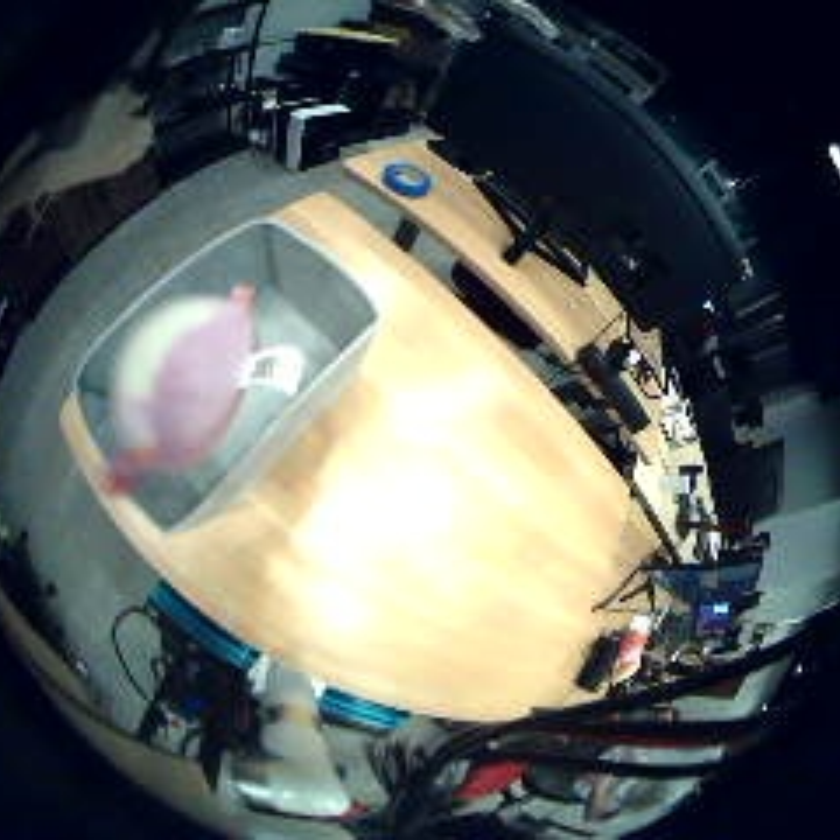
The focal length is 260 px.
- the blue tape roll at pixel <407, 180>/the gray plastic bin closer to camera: The gray plastic bin.
